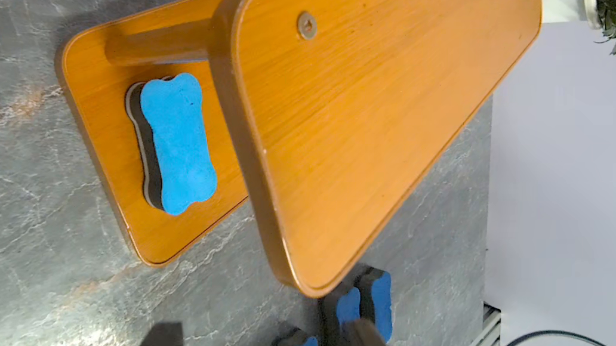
How much distance separates the camera from the blue eraser at x=164, y=103, in mm? Digits only. 216
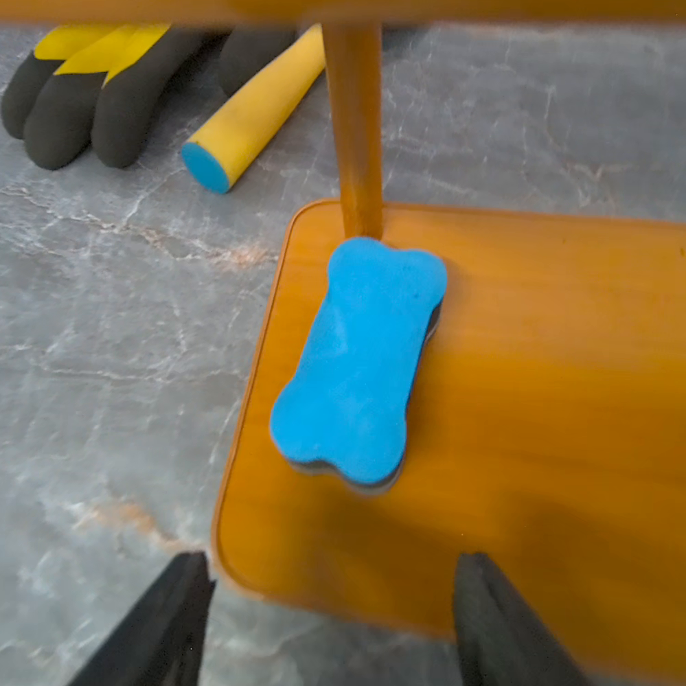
How much distance separates the camera from the blue eraser at x=339, y=410, in mm? Digits only. 125
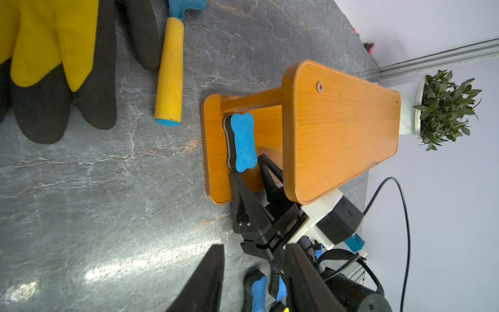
How much distance separates the camera from the blue eraser at x=238, y=124, in mm? Digits only. 219
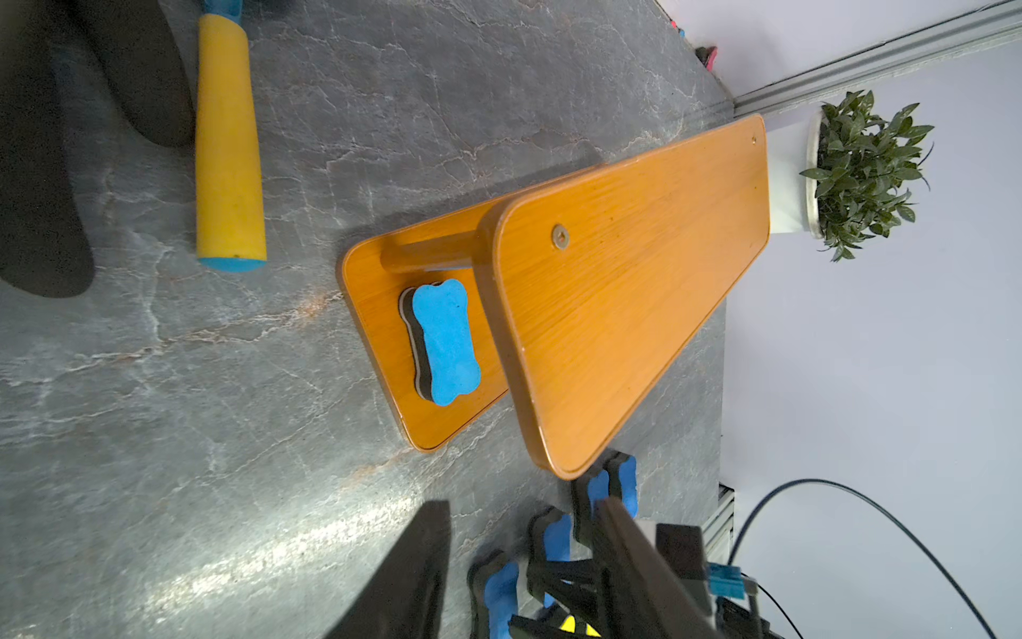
How much distance separates the camera from the blue eraser at x=434, y=304, in mm? Digits only. 216
